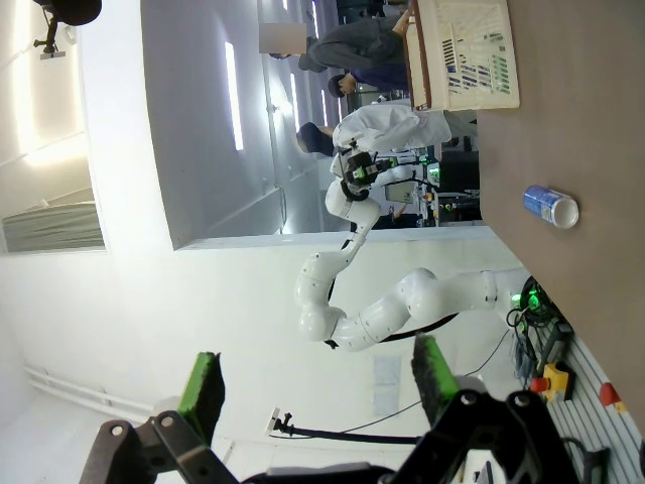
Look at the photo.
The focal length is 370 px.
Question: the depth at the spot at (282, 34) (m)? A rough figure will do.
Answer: 1.9 meters

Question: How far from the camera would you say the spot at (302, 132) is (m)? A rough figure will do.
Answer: 2.1 meters

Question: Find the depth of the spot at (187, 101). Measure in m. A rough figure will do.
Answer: 2.4 meters

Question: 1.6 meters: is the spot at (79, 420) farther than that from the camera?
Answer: yes

